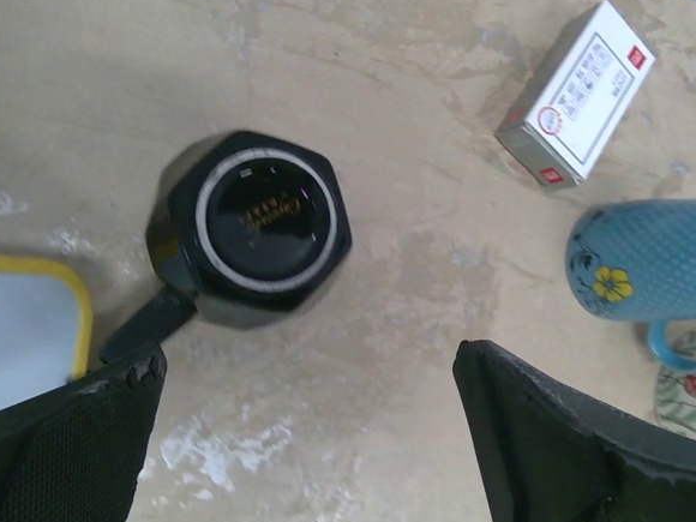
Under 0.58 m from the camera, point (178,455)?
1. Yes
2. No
1. Yes
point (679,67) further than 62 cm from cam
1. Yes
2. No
2. No
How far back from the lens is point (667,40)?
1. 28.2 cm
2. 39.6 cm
2. 39.6 cm
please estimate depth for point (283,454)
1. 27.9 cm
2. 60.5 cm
1. 27.9 cm
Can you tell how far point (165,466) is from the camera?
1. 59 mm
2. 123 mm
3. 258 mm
3. 258 mm
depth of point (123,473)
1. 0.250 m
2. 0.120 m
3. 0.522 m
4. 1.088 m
2. 0.120 m
